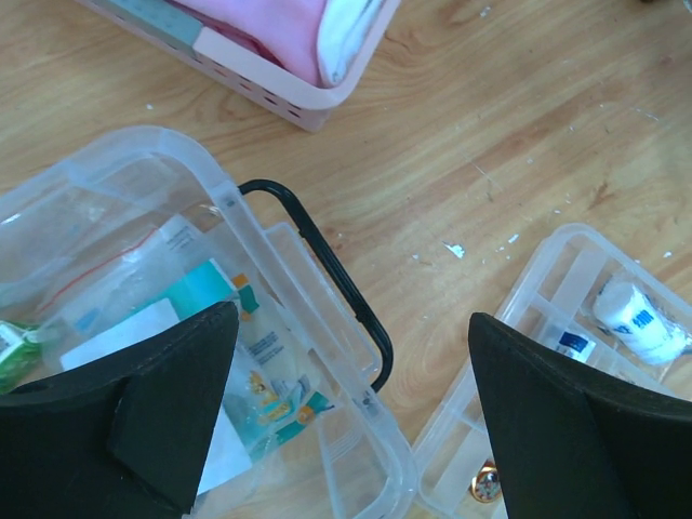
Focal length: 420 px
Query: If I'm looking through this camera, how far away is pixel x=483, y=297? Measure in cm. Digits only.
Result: 28.5
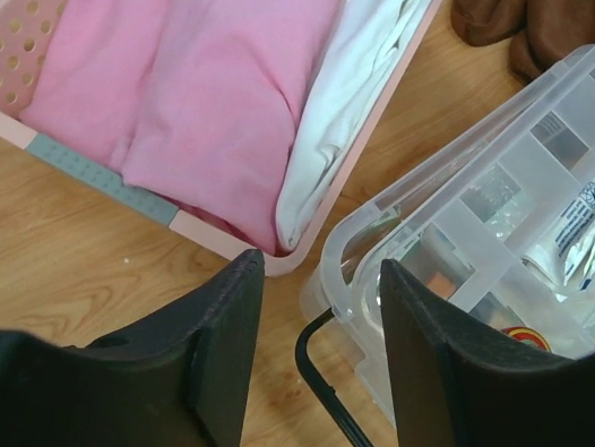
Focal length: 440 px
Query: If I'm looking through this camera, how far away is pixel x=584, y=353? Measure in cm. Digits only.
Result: 17.6
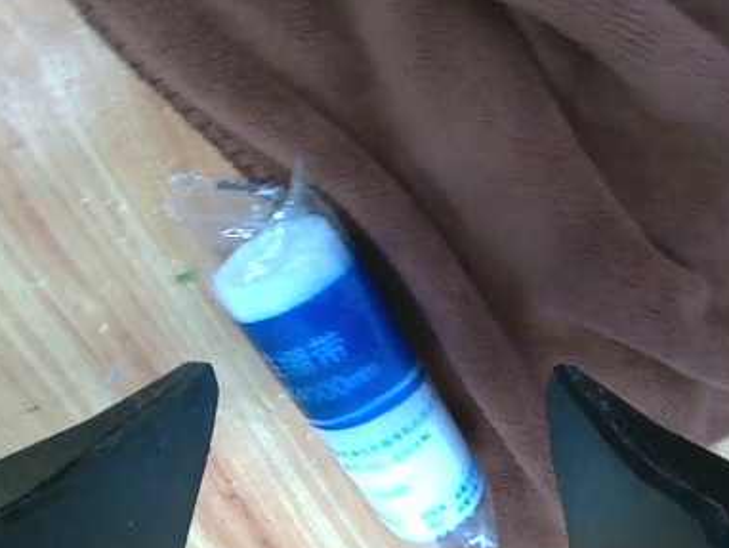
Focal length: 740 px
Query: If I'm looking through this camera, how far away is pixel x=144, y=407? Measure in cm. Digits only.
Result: 11.9
